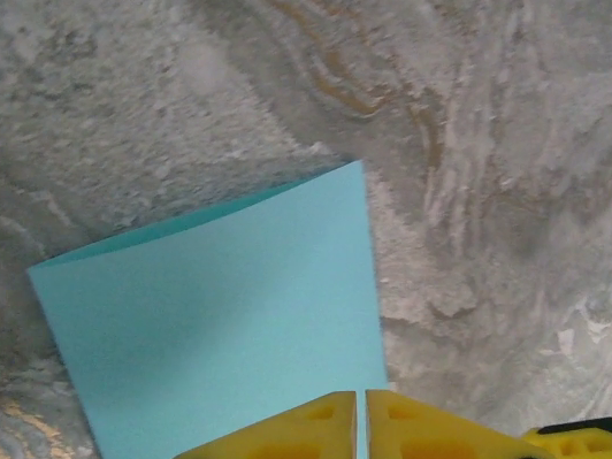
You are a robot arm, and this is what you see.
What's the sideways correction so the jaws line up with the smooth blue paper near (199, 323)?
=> left 42 millimetres
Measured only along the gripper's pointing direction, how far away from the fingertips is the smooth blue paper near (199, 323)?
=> 28 millimetres
